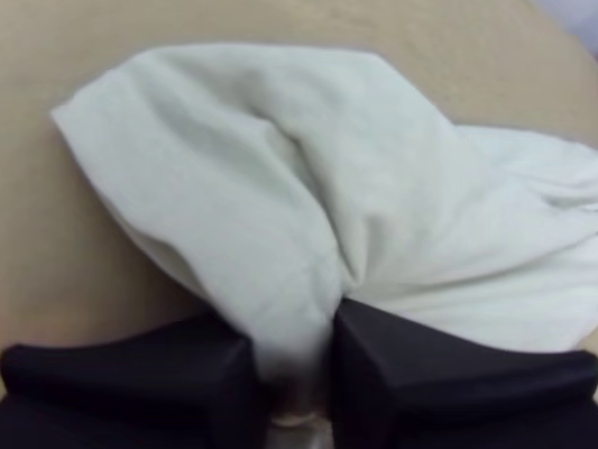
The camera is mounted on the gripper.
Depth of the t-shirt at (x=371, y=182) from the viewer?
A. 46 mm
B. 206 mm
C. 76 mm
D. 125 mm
D
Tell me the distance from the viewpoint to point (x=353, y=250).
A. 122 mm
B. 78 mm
A
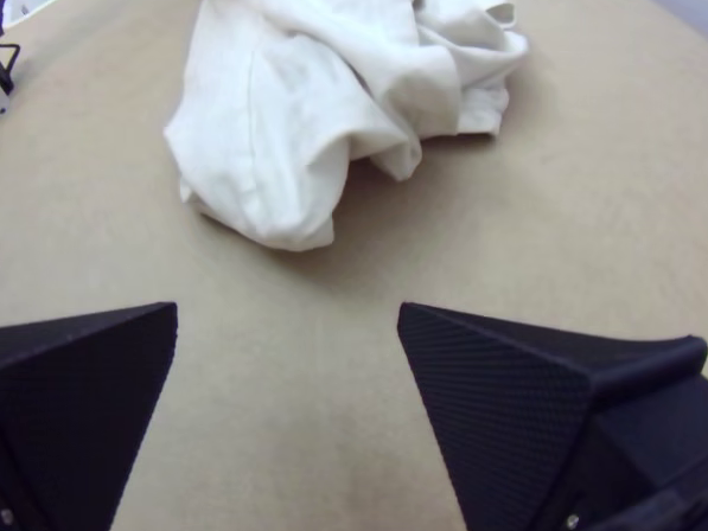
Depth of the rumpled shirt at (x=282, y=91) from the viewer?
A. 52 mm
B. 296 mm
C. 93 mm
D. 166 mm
D
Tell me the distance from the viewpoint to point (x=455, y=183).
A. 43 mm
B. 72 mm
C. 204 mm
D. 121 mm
C
